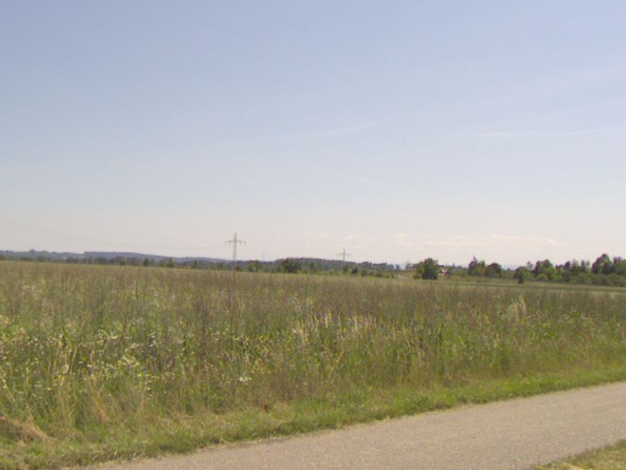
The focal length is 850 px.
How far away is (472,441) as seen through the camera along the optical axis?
10544 millimetres

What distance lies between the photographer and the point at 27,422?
878cm

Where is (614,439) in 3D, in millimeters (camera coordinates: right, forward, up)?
(3569, 11254, -2408)

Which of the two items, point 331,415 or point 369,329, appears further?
point 369,329

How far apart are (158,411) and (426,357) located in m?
7.86

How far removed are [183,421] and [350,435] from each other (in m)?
2.04

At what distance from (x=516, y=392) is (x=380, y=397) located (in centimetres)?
322

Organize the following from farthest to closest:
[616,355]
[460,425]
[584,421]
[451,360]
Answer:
[616,355] → [451,360] → [584,421] → [460,425]

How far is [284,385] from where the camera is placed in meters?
12.5

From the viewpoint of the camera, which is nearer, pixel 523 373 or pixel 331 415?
pixel 331 415

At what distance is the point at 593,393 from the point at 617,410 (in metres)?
2.31

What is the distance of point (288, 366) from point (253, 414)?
5.88 feet

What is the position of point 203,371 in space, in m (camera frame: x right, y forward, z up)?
(-1.63, 12.68, -1.96)

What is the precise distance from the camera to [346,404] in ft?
39.9

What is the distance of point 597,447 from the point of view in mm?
9946

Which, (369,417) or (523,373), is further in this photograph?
(523,373)

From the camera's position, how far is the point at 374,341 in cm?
1653

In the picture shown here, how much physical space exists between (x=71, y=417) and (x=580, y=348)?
15969 millimetres

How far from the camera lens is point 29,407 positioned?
9.16m

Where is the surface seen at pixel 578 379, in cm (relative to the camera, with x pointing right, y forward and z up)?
(488, 1741, -264)

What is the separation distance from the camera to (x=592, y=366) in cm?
2037

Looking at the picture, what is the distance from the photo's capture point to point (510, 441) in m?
10.7

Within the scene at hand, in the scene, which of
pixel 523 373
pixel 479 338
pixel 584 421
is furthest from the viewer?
pixel 479 338
